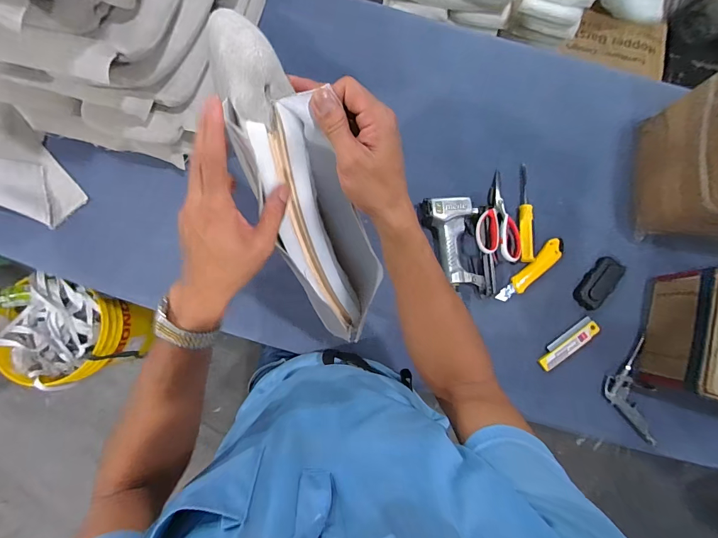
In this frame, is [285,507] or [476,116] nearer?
[285,507]

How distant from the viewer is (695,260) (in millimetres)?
617

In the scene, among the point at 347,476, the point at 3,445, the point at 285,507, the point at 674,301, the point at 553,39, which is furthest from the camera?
the point at 3,445

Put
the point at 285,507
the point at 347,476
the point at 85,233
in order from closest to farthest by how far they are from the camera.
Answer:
1. the point at 285,507
2. the point at 347,476
3. the point at 85,233

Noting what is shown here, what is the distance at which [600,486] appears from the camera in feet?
4.45

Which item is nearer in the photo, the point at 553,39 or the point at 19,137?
the point at 19,137

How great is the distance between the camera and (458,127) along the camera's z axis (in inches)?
29.83

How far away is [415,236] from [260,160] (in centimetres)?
15.6

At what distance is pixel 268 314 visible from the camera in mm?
688

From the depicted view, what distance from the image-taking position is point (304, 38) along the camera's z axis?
0.79 meters

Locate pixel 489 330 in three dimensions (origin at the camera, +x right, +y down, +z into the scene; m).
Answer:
(0.255, 0.121, 0.691)

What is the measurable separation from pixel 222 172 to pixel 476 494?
1.028 ft

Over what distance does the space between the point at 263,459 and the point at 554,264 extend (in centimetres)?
63.5

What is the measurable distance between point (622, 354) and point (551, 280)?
0.605 ft

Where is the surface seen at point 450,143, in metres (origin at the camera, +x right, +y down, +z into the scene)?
(0.200, -0.274, 0.771)

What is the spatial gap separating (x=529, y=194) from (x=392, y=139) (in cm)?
54.6

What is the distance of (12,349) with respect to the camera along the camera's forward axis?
105.2 centimetres

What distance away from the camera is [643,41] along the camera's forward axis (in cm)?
148.9

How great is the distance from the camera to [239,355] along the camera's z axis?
1453 millimetres

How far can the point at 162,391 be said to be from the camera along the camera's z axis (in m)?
0.32

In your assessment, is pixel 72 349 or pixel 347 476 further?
pixel 72 349

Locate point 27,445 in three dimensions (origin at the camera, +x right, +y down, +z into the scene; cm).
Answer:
(-138.2, 73.7, 147.2)

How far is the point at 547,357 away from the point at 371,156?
57.8 cm
